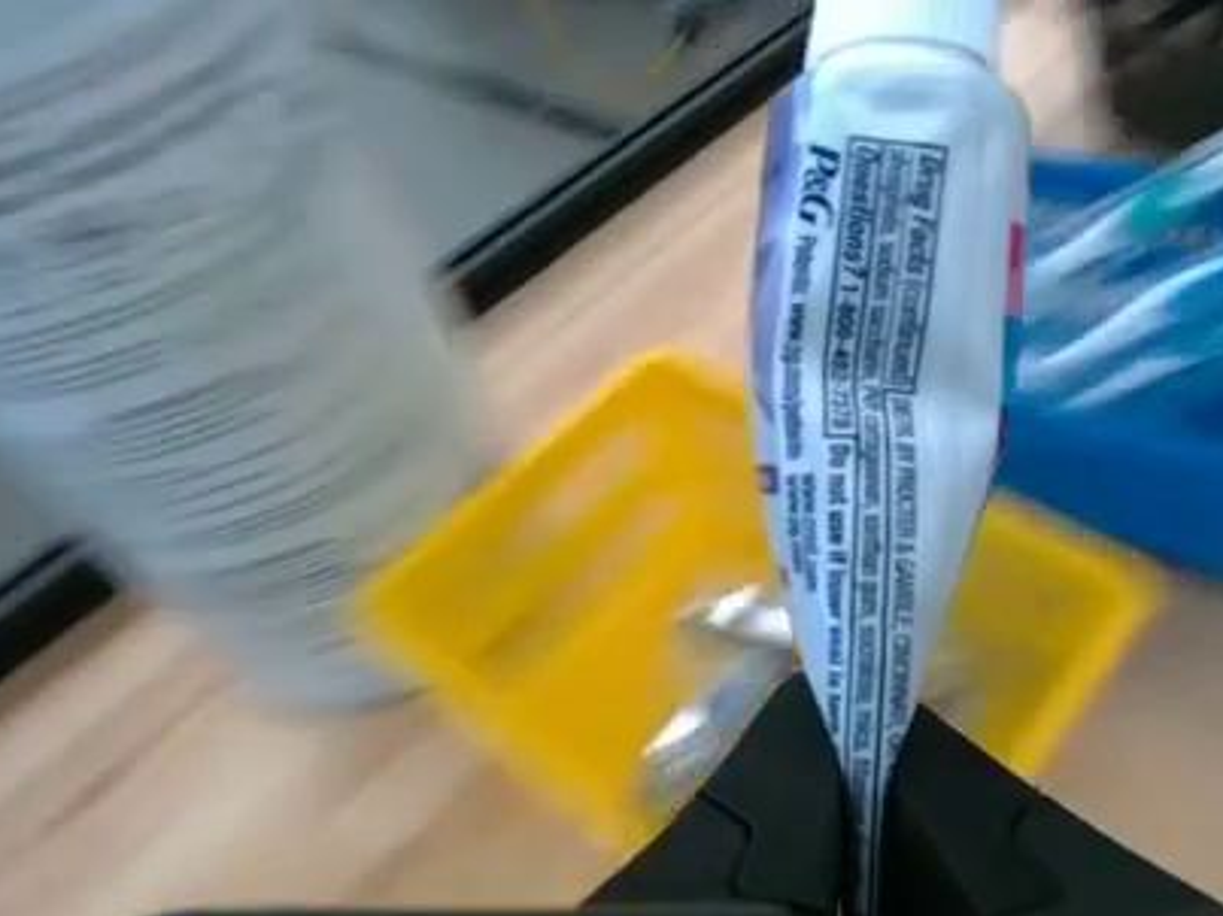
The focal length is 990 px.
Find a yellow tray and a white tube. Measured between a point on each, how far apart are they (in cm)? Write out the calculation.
Yellow tray: at (502, 623), depth ≈ 27.2 cm
White tube: at (881, 365), depth ≈ 8.4 cm
Difference across the image ≈ 8.8 cm
Depth difference = 27.2 - 8.4 = 18.8 cm
Distance = √(difference across the image² + depth difference²) = √(8.8² + 18.8²) = 20.8 cm
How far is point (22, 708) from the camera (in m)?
0.305
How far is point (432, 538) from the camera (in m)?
0.247
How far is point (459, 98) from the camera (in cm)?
236.8
